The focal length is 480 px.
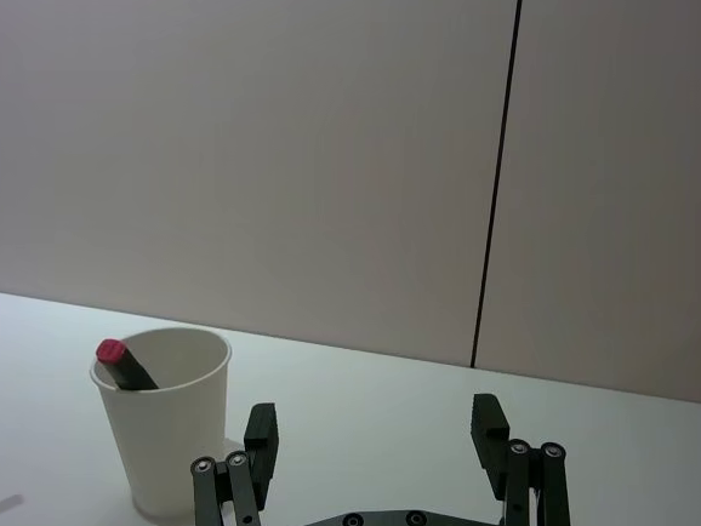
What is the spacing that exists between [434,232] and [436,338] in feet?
0.405

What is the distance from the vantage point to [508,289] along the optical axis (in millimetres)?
489

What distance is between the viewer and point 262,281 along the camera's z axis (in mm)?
568

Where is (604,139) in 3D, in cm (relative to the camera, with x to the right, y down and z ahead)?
(22.3, -10.8, 41.3)

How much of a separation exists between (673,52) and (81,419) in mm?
593

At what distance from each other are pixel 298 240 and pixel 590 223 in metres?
0.298

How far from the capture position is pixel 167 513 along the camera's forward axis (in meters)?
0.331

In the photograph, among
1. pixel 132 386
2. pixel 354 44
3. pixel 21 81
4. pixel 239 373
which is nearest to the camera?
pixel 132 386

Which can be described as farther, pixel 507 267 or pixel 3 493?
pixel 507 267

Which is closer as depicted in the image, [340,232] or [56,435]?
[56,435]

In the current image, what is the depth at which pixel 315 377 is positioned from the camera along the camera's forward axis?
1.636 ft

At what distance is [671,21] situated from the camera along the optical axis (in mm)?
366

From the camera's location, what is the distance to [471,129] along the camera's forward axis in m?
0.447

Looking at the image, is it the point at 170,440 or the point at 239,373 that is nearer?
the point at 170,440

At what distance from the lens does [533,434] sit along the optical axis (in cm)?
41.8

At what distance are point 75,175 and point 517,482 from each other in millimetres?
616

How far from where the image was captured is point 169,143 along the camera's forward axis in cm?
54.0

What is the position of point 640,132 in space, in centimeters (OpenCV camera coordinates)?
(24.8, -11.2, 40.1)

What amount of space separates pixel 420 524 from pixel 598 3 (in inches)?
16.83

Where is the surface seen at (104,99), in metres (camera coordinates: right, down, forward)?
(-0.275, -0.183, 0.542)

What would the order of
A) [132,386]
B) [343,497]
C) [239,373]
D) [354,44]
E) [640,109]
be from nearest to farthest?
[132,386] → [343,497] → [640,109] → [354,44] → [239,373]

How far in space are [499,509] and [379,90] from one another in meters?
0.376

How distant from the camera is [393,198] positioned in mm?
491
